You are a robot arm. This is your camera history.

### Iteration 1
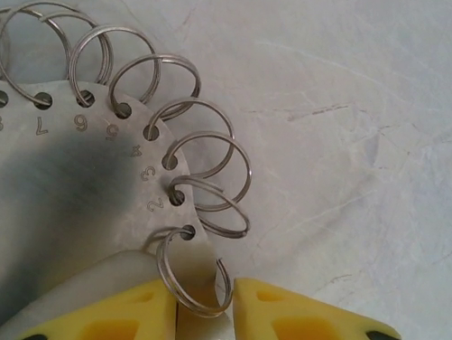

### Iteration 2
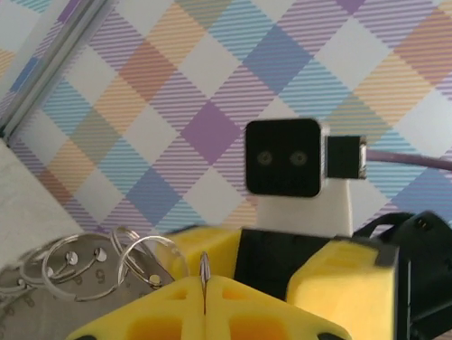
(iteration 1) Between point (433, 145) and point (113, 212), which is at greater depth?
Point (433, 145)


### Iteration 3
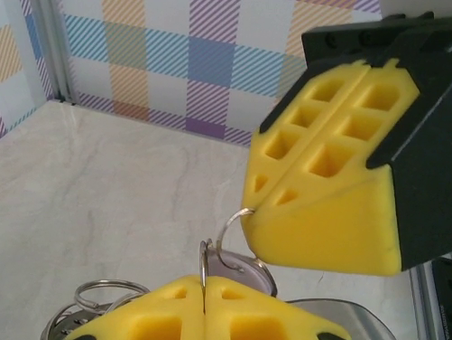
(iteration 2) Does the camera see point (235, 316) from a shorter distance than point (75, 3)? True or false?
True

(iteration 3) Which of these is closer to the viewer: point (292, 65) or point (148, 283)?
Point (148, 283)


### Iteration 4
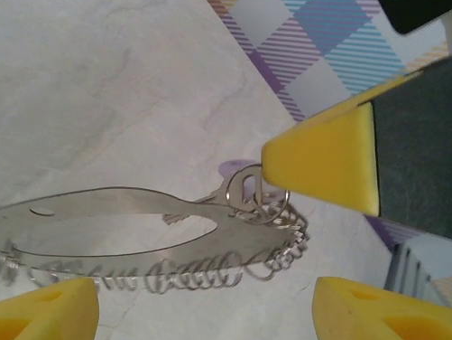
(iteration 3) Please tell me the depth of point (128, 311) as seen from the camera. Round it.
Around 3 inches

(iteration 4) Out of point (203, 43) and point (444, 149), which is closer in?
Point (444, 149)

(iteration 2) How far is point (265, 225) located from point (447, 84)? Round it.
Around 21 inches

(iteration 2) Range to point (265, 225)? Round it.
Around 8 inches

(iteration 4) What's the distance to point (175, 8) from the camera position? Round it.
Around 20 inches

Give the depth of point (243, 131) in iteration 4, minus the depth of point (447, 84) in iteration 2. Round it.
-4 inches

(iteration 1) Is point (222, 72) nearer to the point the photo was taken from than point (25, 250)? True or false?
False

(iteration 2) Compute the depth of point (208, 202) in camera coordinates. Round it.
Around 27 inches

